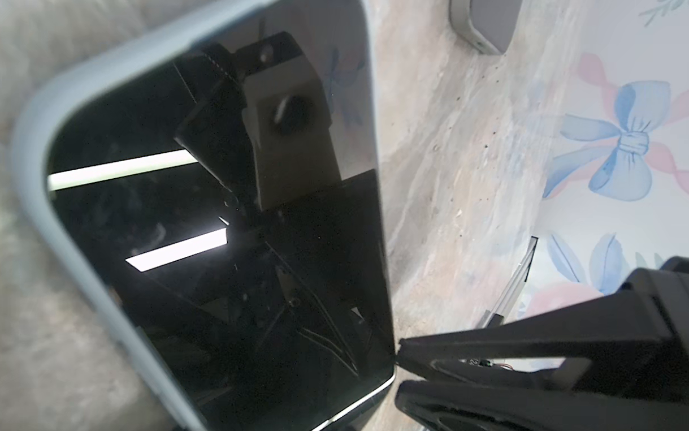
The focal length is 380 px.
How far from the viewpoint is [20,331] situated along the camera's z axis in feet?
0.164

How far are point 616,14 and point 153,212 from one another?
649 mm

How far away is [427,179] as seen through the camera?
7.50 inches

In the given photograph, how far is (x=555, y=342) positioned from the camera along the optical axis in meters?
0.143

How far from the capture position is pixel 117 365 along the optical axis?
0.067 metres

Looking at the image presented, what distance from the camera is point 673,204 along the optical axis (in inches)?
22.93

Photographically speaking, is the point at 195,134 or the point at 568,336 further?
the point at 568,336

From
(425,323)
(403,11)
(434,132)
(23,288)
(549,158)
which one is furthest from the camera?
(549,158)

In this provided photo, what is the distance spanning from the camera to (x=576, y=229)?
643mm

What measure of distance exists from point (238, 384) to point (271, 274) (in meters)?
0.027

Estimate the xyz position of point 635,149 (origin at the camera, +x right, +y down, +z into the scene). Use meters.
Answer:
(0.360, -0.078, 0.585)

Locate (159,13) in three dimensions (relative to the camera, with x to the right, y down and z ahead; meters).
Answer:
(-0.031, -0.032, 0.060)

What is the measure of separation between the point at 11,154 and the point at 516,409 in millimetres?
145

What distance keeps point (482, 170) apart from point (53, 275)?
0.863 ft

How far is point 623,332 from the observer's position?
0.463 ft

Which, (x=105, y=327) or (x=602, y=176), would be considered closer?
(x=105, y=327)

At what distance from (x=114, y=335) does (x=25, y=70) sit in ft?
0.147

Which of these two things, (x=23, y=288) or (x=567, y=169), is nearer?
(x=23, y=288)

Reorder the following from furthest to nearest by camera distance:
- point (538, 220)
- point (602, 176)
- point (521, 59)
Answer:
point (538, 220) > point (602, 176) > point (521, 59)

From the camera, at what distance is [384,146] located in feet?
0.470

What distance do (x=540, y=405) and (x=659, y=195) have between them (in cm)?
56.9

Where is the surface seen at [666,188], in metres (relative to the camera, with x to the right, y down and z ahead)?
(0.391, -0.031, 0.581)

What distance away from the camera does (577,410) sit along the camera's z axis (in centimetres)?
12.7
